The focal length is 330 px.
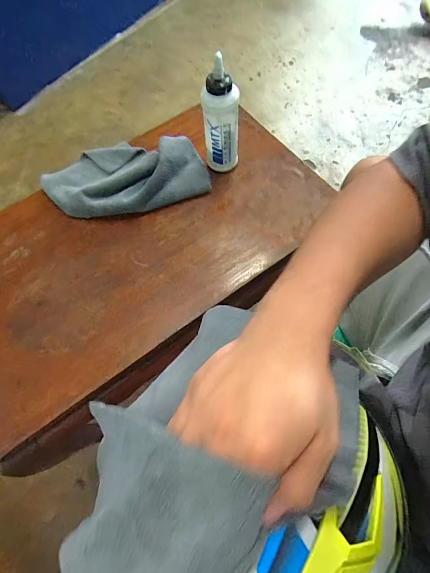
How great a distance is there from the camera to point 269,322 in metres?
0.237

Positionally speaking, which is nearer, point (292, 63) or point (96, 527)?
point (96, 527)

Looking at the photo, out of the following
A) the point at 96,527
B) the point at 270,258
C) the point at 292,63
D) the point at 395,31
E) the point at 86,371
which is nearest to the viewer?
the point at 96,527

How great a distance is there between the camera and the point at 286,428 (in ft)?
0.632

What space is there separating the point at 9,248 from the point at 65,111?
106.5cm

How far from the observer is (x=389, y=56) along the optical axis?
60.22 inches

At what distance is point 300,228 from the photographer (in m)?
0.576

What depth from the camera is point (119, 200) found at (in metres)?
0.587

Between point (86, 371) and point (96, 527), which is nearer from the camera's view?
point (96, 527)

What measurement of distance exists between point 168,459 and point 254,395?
7.2cm

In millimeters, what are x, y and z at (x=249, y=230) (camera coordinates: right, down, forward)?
(61, -98, 575)

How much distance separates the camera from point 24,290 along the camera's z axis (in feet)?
1.808

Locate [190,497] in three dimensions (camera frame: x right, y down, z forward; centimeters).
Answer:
(-1.4, 12.5, 19.5)

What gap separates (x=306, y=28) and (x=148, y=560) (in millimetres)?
2010

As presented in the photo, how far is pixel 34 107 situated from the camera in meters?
1.399

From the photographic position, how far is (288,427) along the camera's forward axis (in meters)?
0.193

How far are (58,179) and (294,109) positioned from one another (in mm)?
1053

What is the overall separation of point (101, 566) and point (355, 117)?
155.4 centimetres

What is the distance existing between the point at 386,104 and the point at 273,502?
1624 mm

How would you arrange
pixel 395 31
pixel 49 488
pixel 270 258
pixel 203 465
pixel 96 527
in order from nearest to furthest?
pixel 203 465
pixel 96 527
pixel 270 258
pixel 49 488
pixel 395 31

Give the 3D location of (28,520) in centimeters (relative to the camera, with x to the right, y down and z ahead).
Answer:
(-47.8, 59.9, 84.6)

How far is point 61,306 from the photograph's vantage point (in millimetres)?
542
